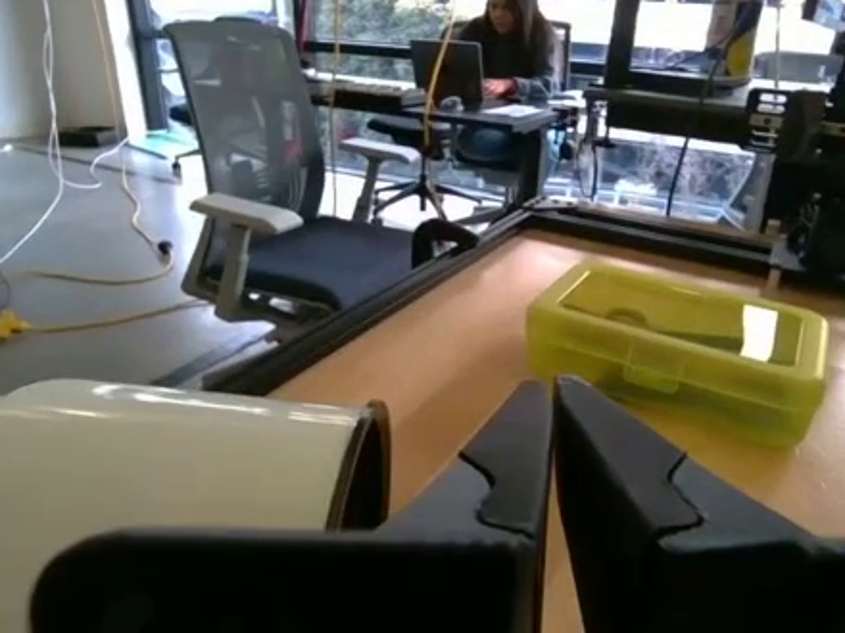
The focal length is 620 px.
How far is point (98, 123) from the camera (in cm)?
457.5
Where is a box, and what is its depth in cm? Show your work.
Location: (678, 346)
Edge pixels: (531, 307), (824, 386)
Apparent span = √((824 - 531)² + (386 - 307)²) = 303 px
Real span ≈ 20.5 cm
Distance = focal length × real span / apparent span = 620 × 20.5 / 303 = 41.9 cm
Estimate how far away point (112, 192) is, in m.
3.848
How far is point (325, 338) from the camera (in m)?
0.503
